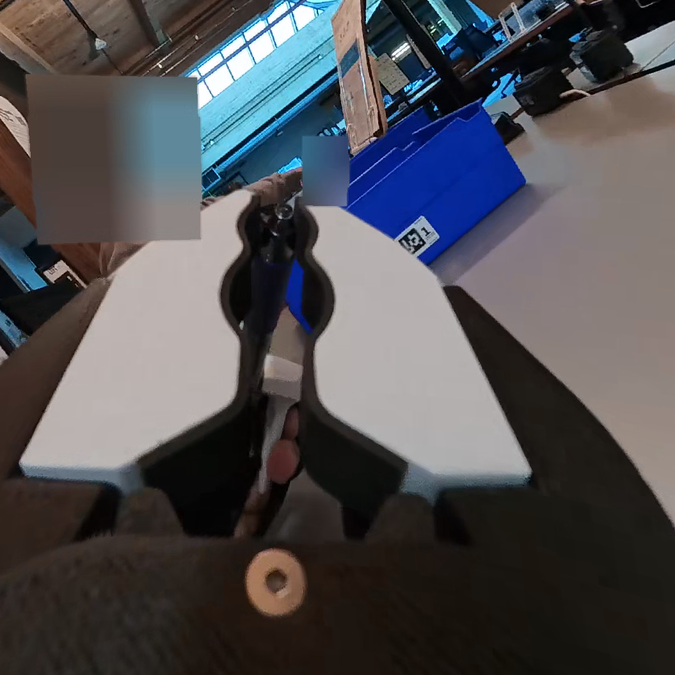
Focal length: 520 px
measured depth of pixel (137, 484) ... 6.7 centimetres
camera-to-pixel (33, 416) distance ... 7.0 centimetres
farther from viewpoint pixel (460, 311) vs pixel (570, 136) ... pixel (570, 136)
